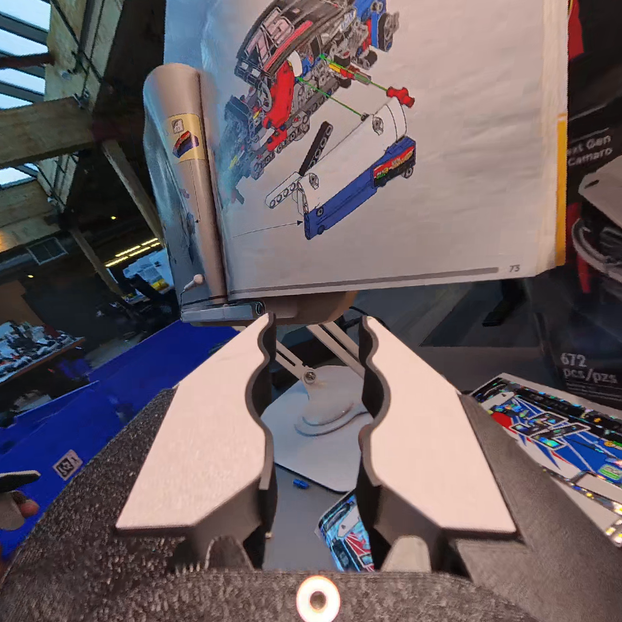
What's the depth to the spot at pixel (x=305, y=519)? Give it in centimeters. 27
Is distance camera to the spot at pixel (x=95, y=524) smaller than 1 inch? Nope.
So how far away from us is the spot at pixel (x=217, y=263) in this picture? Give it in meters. 0.31
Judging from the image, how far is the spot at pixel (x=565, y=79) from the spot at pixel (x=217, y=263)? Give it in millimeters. 252
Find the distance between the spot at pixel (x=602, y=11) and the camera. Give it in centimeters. 16
